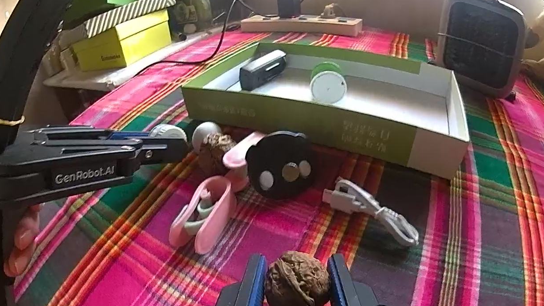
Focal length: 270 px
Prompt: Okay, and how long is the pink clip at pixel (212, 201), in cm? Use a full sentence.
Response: The estimate for the length of the pink clip at pixel (212, 201) is 4 cm.

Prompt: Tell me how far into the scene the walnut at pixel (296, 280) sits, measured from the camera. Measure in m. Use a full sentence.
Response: The estimated depth of the walnut at pixel (296, 280) from the camera is 0.10 m.

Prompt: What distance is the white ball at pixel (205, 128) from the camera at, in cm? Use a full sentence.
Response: Along the camera's viewing axis, the white ball at pixel (205, 128) is 19 cm out.

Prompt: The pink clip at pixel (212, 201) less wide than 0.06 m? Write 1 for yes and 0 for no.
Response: 1

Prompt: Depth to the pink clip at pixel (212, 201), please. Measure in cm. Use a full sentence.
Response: Looking through the camera, the pink clip at pixel (212, 201) is about 16 cm away.

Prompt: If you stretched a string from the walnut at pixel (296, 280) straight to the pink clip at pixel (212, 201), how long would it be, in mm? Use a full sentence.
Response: A straight line from the walnut at pixel (296, 280) to the pink clip at pixel (212, 201) would be 82 mm long.

